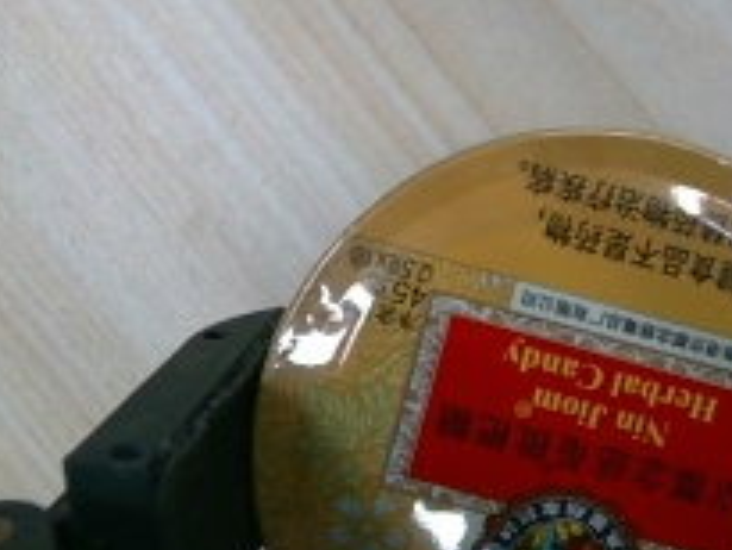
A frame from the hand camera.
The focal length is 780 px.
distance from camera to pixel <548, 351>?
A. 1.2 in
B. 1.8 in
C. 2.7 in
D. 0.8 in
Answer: C.
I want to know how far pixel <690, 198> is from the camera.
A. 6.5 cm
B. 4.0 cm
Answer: A.
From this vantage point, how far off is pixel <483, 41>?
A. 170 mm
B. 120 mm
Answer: B.
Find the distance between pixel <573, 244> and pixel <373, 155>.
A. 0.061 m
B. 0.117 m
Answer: A.
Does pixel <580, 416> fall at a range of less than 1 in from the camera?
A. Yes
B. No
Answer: B.
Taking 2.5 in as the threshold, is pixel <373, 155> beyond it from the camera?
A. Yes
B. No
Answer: A.
